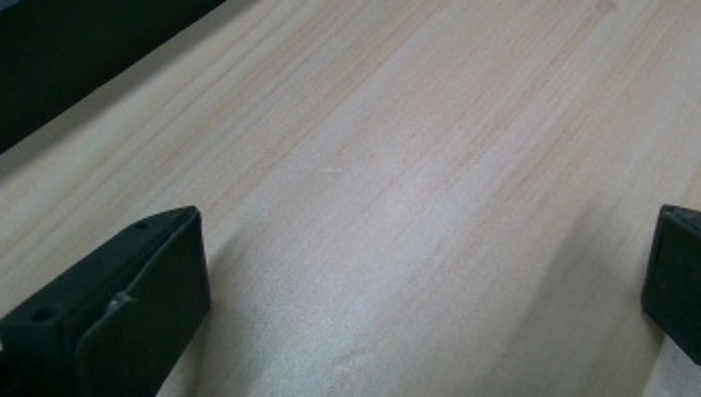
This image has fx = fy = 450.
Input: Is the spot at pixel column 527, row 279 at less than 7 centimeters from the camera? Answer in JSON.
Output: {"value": false}
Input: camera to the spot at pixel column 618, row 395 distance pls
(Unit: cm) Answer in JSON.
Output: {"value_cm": 8.7}
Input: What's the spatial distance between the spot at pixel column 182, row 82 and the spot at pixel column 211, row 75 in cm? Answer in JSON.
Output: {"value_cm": 0.8}
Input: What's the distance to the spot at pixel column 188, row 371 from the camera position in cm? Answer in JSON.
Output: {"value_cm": 9.4}
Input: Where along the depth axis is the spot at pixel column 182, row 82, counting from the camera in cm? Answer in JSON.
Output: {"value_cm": 12.5}
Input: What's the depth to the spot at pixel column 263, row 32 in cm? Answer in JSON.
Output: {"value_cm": 13.2}
